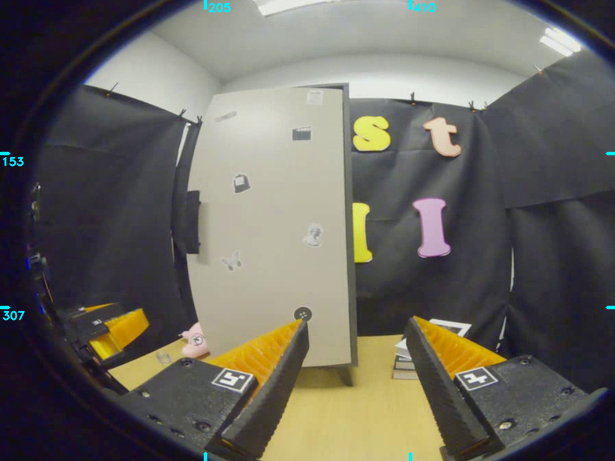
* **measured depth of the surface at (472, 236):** 72.1 cm
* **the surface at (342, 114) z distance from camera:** 44.6 cm
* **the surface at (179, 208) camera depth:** 93.1 cm
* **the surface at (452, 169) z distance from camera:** 76.5 cm
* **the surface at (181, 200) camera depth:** 93.1 cm
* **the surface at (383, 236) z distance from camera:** 86.0 cm
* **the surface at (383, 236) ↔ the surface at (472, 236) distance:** 38.7 cm
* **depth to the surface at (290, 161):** 43.3 cm
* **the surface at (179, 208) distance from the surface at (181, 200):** 3.7 cm
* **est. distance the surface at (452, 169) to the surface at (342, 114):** 62.7 cm
